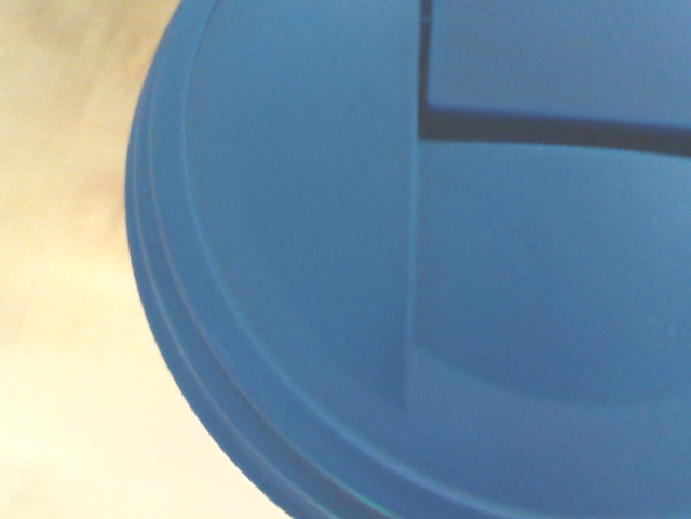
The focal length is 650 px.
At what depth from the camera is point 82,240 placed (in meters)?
0.384

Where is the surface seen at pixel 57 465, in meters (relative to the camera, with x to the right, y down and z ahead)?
(-0.159, 0.117, 0.364)

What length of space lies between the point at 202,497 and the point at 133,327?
10.5 cm

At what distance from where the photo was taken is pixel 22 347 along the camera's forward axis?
373 mm

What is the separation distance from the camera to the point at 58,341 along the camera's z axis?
37.7 cm

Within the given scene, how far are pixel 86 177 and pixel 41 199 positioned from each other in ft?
0.092

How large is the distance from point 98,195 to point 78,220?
0.019 m

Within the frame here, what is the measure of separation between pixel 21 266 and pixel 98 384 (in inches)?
3.18

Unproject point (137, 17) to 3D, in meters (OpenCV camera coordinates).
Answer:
(-0.128, -0.144, 0.404)

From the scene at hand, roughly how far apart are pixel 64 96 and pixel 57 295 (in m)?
0.118

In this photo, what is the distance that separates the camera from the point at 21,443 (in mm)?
363

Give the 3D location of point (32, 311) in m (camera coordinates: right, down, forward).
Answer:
(-0.179, 0.033, 0.376)

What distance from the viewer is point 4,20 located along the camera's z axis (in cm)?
39.4

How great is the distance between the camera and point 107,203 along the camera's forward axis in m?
0.389

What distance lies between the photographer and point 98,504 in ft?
1.196

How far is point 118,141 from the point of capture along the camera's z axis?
0.393m

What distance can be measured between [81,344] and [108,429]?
0.051m

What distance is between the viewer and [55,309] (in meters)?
0.379
